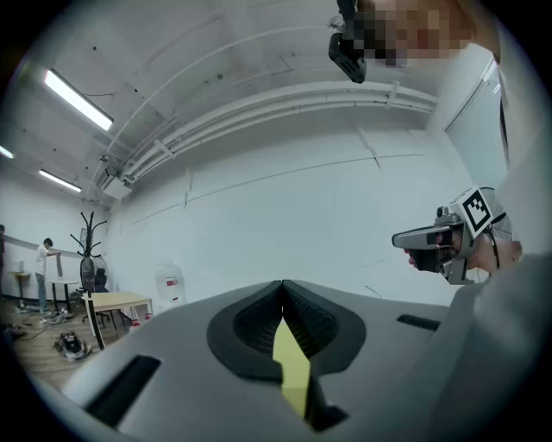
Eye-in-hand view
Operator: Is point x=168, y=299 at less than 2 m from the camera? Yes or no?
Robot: Yes
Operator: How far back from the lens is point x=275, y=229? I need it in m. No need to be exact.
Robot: 1.27 m, roughly.
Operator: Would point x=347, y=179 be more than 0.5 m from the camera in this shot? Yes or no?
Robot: Yes
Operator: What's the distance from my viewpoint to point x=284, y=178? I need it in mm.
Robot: It's 1392 mm away.
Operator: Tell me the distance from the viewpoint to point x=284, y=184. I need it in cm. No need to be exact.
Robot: Roughly 137 cm.
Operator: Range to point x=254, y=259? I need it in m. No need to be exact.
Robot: 1.23 m or so.
